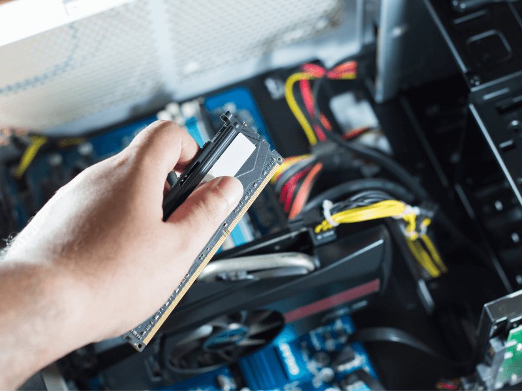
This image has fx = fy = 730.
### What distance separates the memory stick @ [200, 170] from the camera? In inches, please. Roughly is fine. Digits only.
16

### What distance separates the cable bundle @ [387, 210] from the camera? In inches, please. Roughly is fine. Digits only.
18

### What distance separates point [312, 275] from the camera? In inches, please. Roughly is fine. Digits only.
18

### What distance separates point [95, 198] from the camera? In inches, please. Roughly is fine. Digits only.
14

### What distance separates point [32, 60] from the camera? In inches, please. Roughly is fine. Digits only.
19

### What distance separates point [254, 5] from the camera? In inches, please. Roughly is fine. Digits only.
20

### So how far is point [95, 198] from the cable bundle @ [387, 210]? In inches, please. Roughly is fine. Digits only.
7

